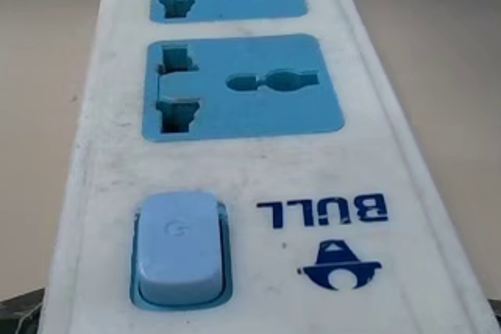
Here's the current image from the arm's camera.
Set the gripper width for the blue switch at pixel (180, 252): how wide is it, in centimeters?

~1.1 centimeters.

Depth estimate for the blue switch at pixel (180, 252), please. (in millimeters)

~75 millimeters.

